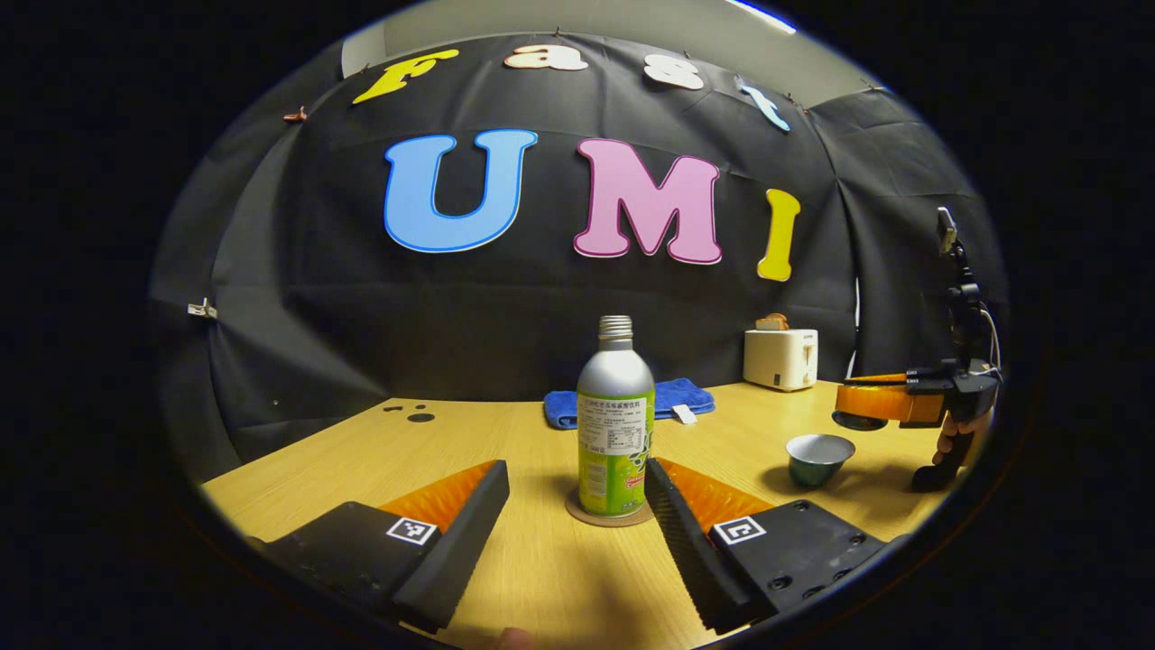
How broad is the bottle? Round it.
2 inches
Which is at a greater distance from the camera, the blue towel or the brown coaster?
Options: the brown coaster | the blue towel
the blue towel
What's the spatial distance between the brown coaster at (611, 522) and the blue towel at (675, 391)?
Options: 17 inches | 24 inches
17 inches
